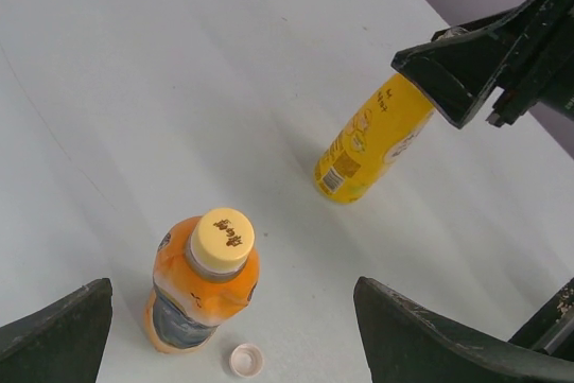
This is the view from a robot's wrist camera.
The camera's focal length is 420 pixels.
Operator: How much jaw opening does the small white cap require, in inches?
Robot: 1.3
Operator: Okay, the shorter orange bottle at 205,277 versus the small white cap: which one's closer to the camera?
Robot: shorter orange bottle
